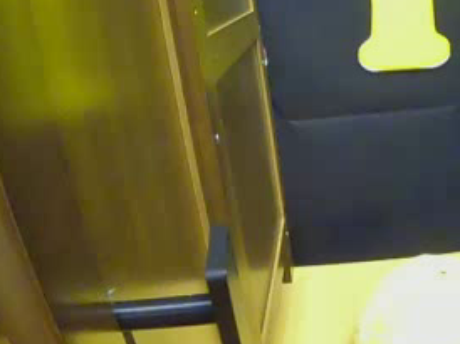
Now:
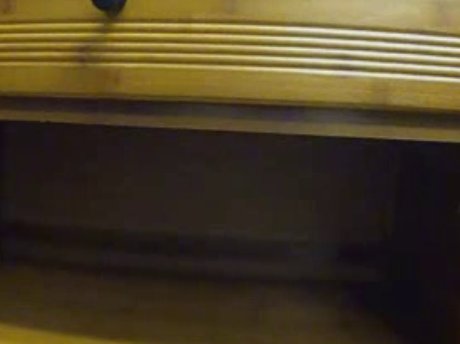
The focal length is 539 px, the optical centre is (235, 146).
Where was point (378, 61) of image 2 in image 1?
out of view
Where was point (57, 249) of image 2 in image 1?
out of view
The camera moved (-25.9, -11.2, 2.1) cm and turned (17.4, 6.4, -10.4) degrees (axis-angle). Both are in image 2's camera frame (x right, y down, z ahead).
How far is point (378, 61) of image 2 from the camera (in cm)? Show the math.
Same point in image 1: out of view, so can't triangulate
Estimated depth ≈ 34.0 cm
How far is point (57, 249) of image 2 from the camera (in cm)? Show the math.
Same point in image 1: out of view, so can't triangulate
Estimated depth ≈ 73.0 cm
